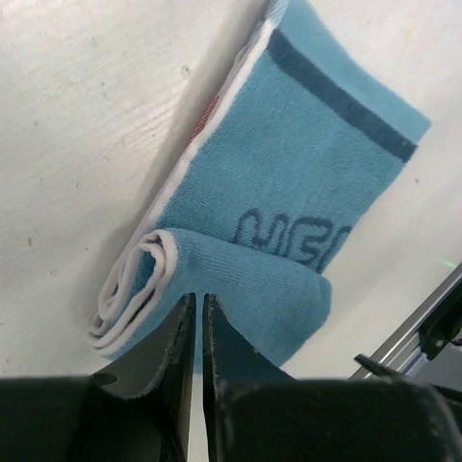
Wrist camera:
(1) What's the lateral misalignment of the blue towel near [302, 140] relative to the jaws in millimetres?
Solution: Right by 50 millimeters.
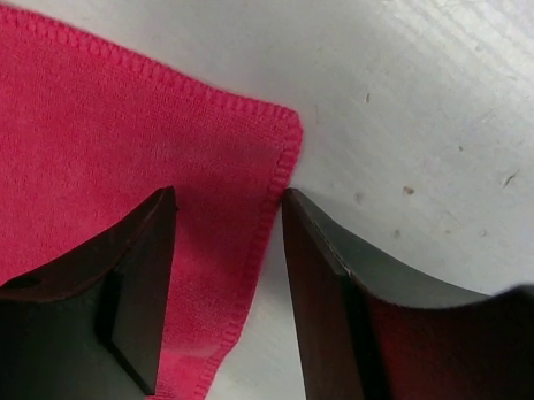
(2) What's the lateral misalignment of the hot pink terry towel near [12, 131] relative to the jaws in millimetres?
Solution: Left by 75 millimeters.
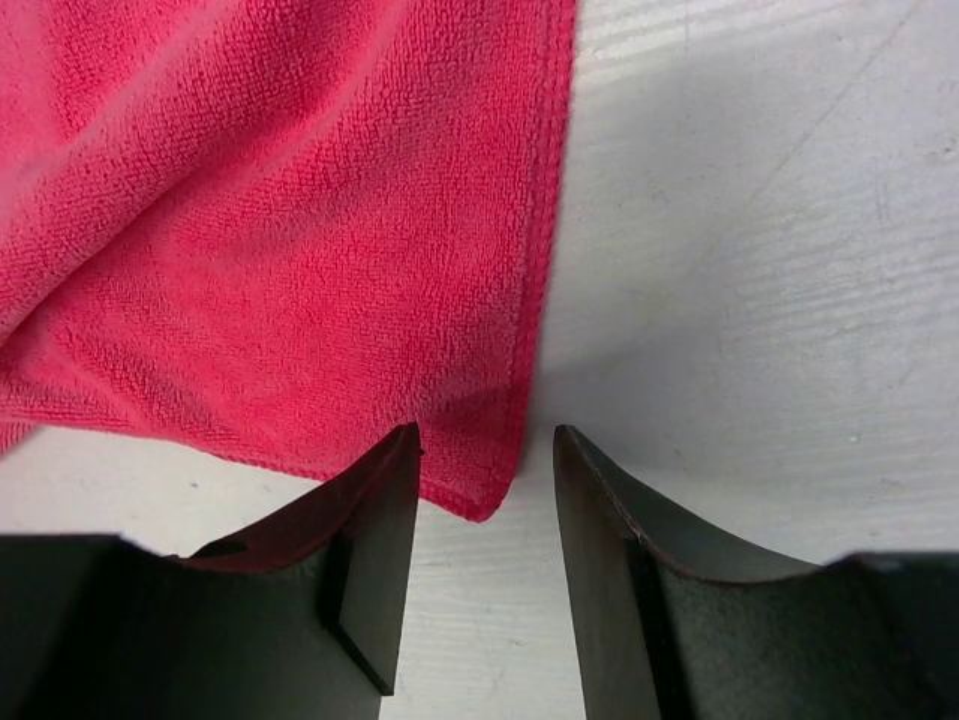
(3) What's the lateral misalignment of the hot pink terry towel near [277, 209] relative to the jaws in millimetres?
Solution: Left by 50 millimeters.
